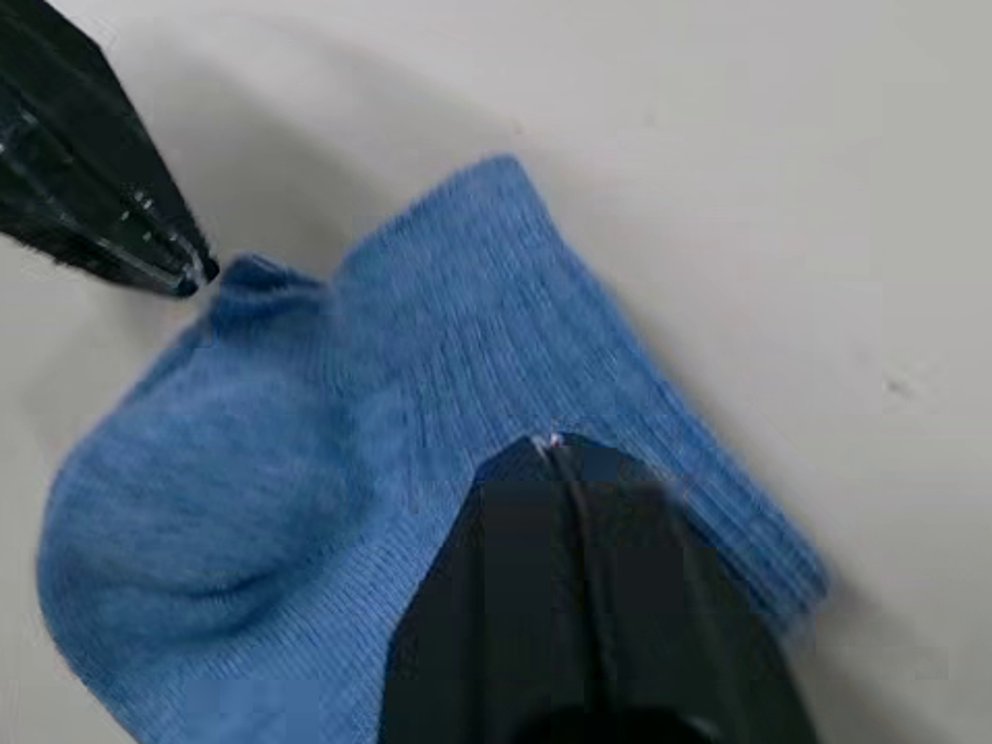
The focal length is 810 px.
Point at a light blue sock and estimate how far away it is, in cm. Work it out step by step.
Location: (251, 517)
Endpoints: (130, 733), (638, 347)
Apparent size = √((638 − 130)² + (733 − 347)²) = 638 px
True size ≈ 9.3 cm
Distance from the camera = focal length × true size ÷ apparent size = 810 × 9.3 ÷ 638 = 11.8 cm
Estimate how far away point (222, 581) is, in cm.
11.5
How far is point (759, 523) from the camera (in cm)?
10.1
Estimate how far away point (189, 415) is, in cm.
12.2
